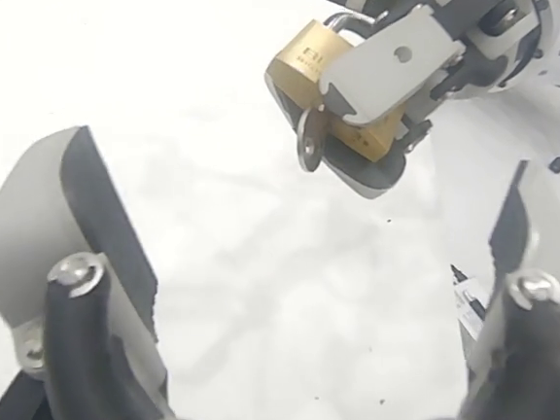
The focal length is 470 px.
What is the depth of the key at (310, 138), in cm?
14.9
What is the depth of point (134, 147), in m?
0.35
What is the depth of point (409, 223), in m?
0.39
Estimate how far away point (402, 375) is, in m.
0.29
